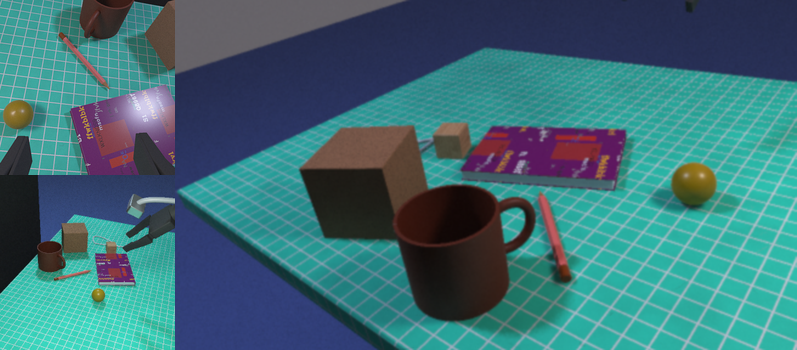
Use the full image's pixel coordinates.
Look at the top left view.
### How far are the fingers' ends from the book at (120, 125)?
It measures 19.9 cm.

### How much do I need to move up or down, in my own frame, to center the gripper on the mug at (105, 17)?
A correction of 6.5 cm up.

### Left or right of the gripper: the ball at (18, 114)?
Left, that's it.

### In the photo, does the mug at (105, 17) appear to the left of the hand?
no

